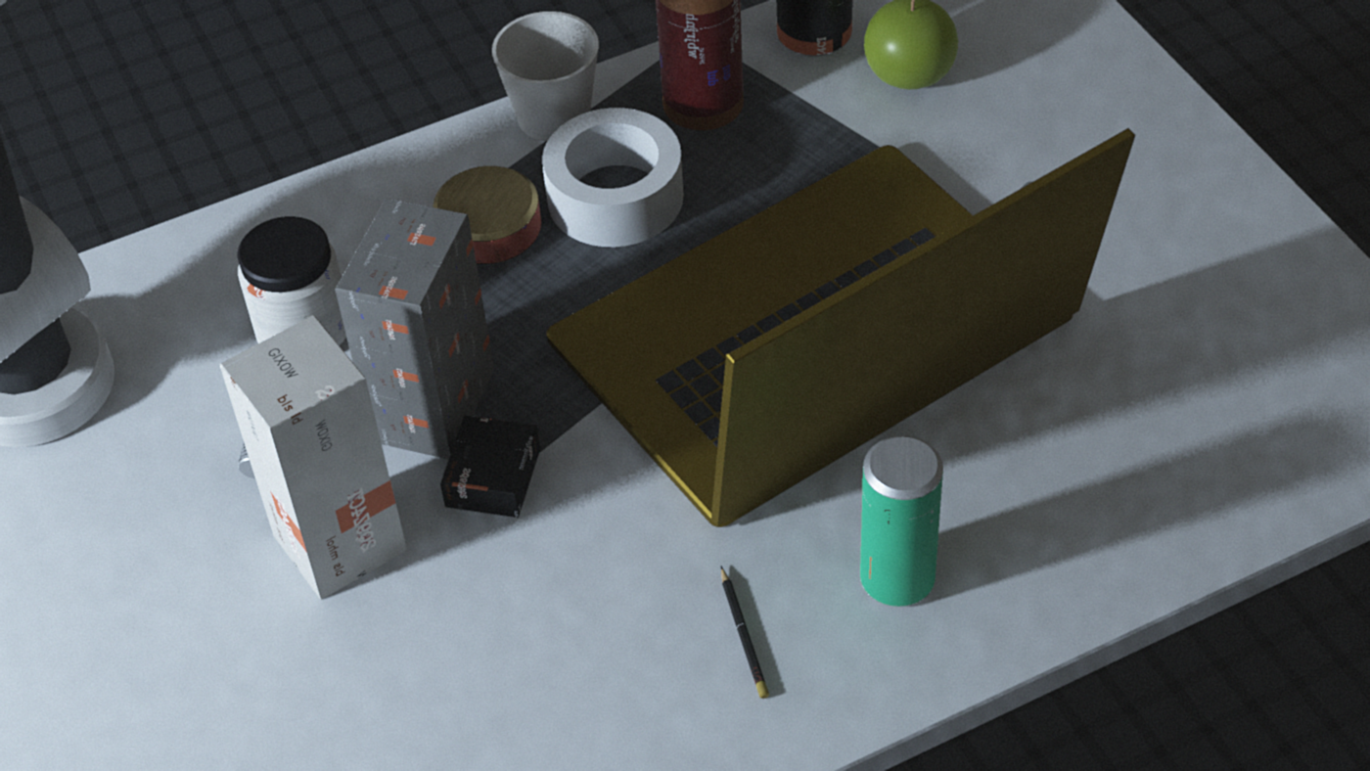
Q: Judging from the image, how far is the point at 1314,367 from the box located at 417,325? A rough figure will do.
A: Roughly 2 ft.
Q: How far off is the point at 827,265 from whoever took this picture? A rough figure will do.
A: Roughly 6 ft.
Q: Distance from camera to the box located at 417,325: does it exceed 2.2 ft?
A: Yes.
Q: between the point at 1147,494 and the point at 907,108 which is further from camera
A: The point at 907,108.
Q: the depth at the jar located at 290,277? A rough figure will do.
A: Roughly 5 ft.
Q: I'd like the distance from the camera to the point at 1077,326. A rough figure will do.
A: Roughly 6 ft.
Q: Tell me the distance from the camera to the point at 703,306. A rough figure will do.
A: Roughly 6 ft.
